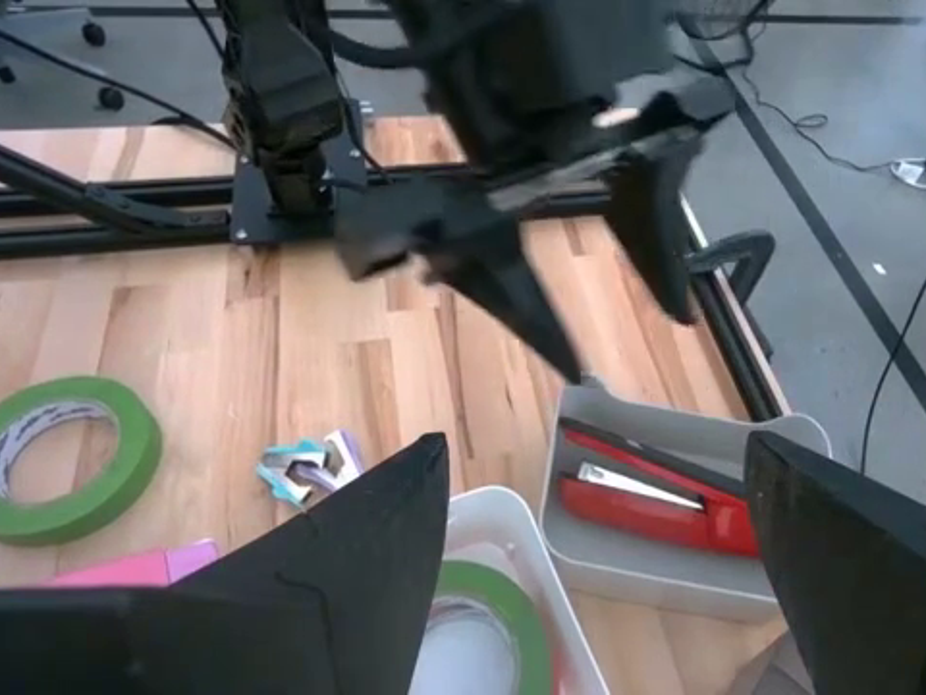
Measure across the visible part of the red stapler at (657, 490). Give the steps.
Real span ≈ 5.9 cm
Opposite edges: (642, 533), (670, 455)
Span in pixels = sqrt((670 - 642)^2 + (533 - 455)^2) = 83 px
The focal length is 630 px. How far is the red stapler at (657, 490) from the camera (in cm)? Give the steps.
Depth = focal length * real span / span in pixels = 630 * 5.9 / 83 = 44.8 cm
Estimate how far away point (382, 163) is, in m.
0.668
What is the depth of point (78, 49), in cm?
202.3
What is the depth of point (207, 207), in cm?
60.0
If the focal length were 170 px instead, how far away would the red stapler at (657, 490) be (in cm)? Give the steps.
Depth = focal length * real span / span in pixels = 170 * 5.9 / 83 = 12.1 cm
